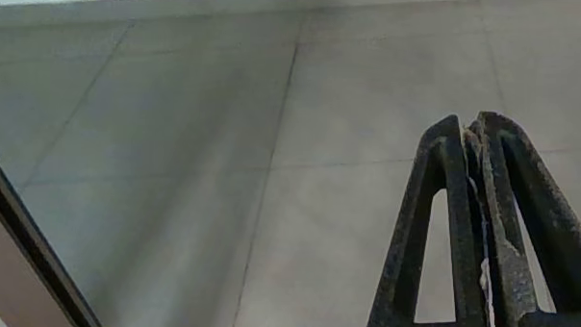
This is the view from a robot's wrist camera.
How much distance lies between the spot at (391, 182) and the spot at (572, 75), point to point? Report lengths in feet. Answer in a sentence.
The 3D distance between the spot at (391, 182) and the spot at (572, 75) comes to 1.7 ft.
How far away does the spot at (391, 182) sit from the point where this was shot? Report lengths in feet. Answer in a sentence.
The camera sees the spot at (391, 182) at a depth of 4.2 ft.
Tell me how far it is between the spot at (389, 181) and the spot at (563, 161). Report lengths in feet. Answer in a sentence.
Taking depth into account, the spot at (389, 181) and the spot at (563, 161) are 1.2 ft apart.
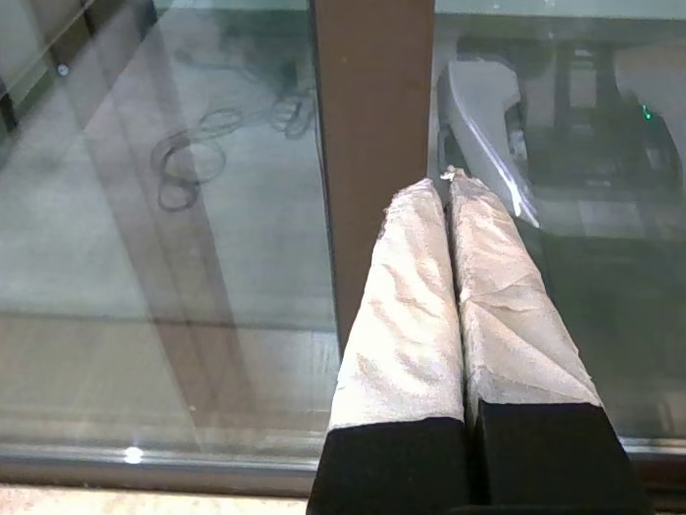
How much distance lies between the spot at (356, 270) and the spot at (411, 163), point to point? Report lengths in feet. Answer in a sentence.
The 3D distance between the spot at (356, 270) and the spot at (411, 163) comes to 0.5 ft.
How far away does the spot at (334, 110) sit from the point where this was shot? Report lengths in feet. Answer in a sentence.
The camera sees the spot at (334, 110) at a depth of 1.4 ft.
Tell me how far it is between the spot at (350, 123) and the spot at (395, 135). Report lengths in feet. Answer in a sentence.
Taking depth into account, the spot at (350, 123) and the spot at (395, 135) are 0.1 ft apart.
